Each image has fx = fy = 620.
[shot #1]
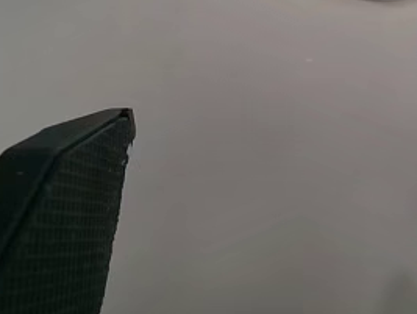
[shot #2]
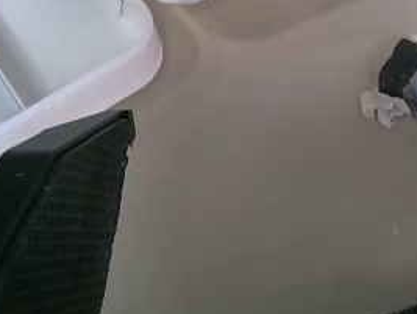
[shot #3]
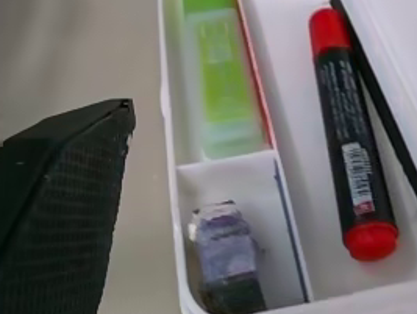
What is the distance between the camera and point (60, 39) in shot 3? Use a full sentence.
From the lens, point (60, 39) in shot 3 is about 11.9 inches away.

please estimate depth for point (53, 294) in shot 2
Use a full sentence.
The range from the camera to point (53, 294) in shot 2 is 2.9 inches.

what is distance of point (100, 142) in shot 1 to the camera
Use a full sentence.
Point (100, 142) in shot 1 sits 3.6 inches from the camera.

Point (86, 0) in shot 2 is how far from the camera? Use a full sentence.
Along the camera's viewing axis, point (86, 0) in shot 2 is 8.6 inches out.

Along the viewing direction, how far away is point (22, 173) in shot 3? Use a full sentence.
The distance between the lens and point (22, 173) in shot 3 is 2.9 inches.

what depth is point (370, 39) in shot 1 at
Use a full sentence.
Point (370, 39) in shot 1 appears at a camera distance of 8.4 inches.

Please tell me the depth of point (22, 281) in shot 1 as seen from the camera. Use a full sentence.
The depth of point (22, 281) in shot 1 is 2.7 inches.

